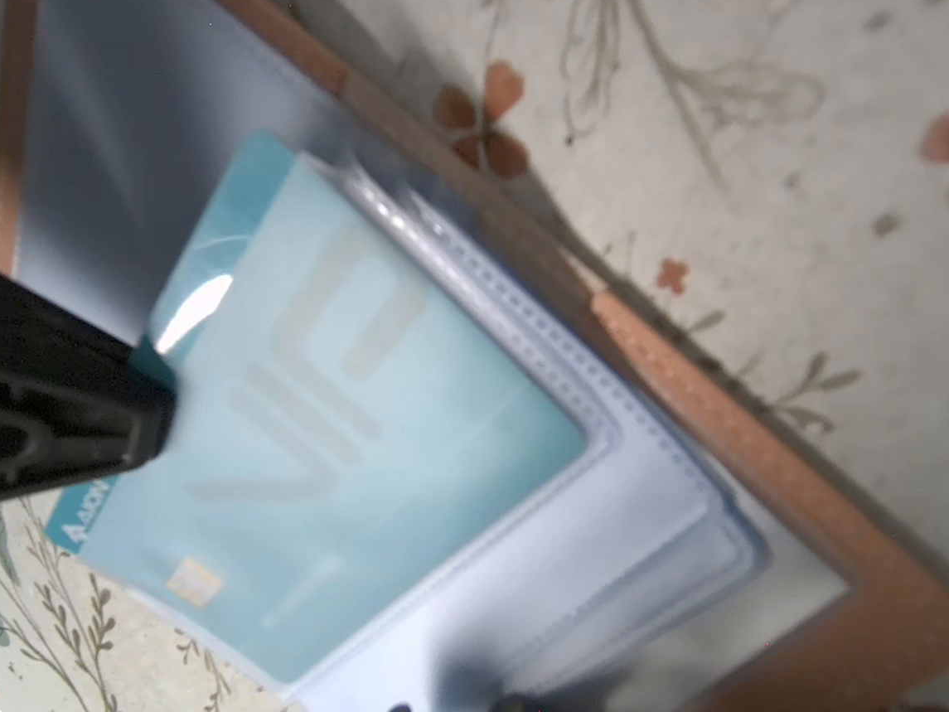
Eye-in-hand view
**Where along the depth axis is the blue VIP card at pixel column 363, row 438, counting from the camera?
A. 4.0cm
B. 7.9cm**
B

**Before I pick it up, is the blue VIP card at pixel column 363, row 438 wider than 2.6cm?
A. Yes
B. No**
A

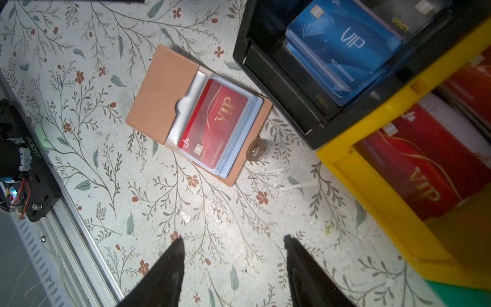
**Where along the depth axis is the red card at pixel column 220, row 105, counting from the camera?
A. 20.2cm
B. 12.0cm**
A

**Before I pick it up, is the red card at pixel column 220, row 105 wider than 10cm?
A. No
B. Yes**
A

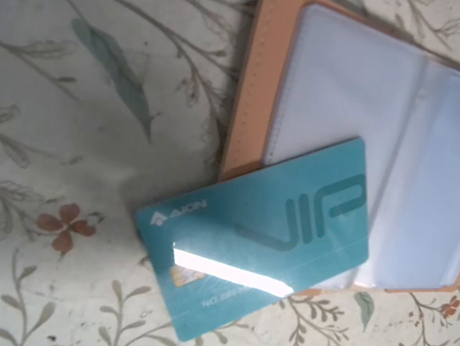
**Where along the depth axis is the teal credit card at pixel column 246, row 241, counting from the camera?
A. 25.9cm
B. 12.7cm
C. 6.2cm**
B

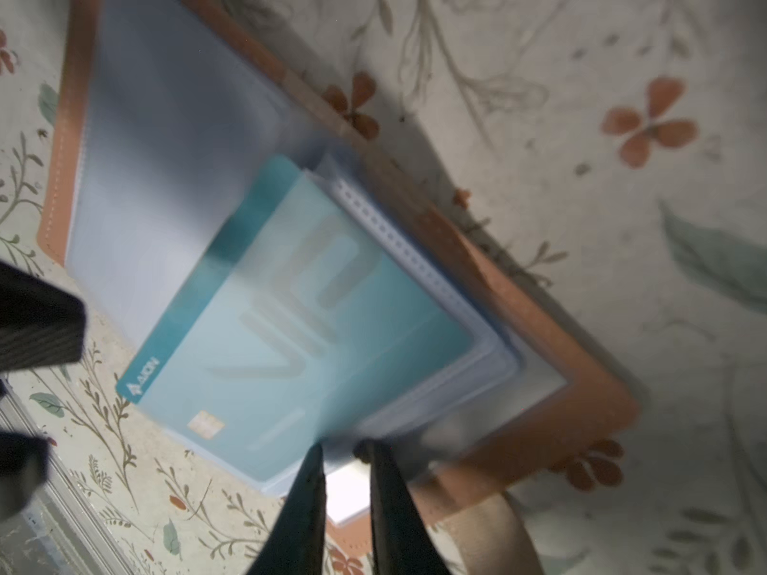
**Where along the depth axis is the beige strap at pixel column 486, row 530, counting from the camera?
A. 3.1cm
B. 5.2cm
C. 8.7cm
D. 1.8cm**
C

